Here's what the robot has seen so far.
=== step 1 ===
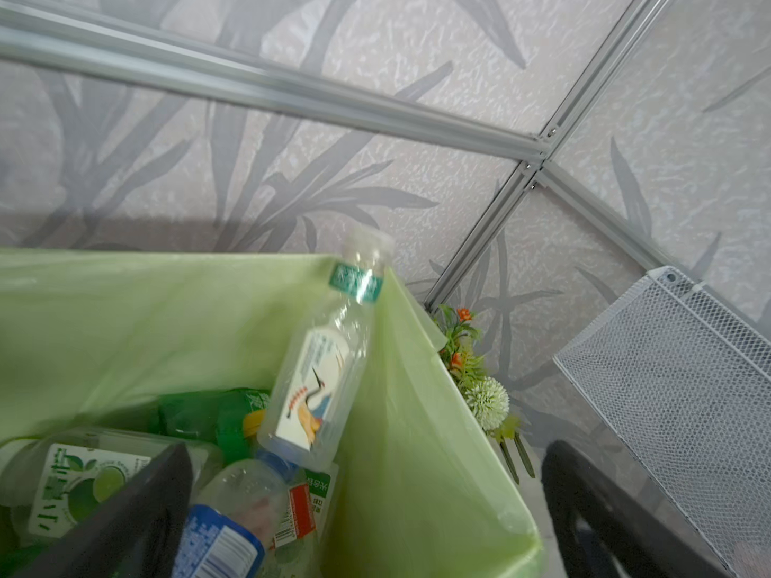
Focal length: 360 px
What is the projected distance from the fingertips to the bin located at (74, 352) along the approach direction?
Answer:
about 115 millimeters
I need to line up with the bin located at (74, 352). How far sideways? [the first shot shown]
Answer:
left by 181 millimeters
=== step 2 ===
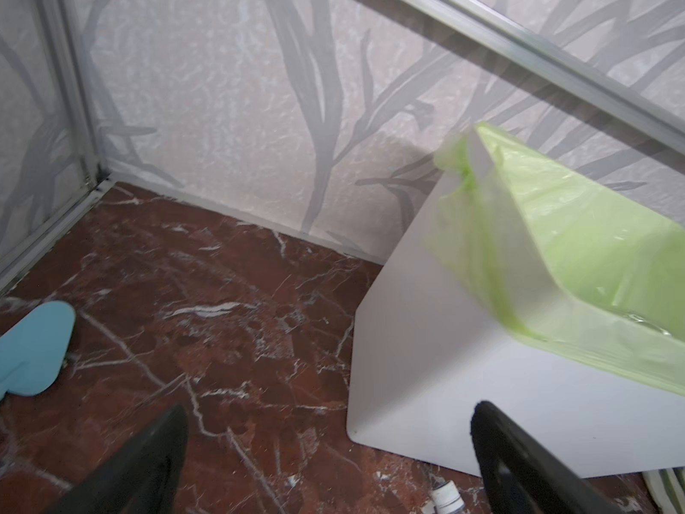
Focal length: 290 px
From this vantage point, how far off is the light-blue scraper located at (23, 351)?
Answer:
about 300 millimeters
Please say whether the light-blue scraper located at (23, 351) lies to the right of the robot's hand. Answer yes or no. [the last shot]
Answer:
no
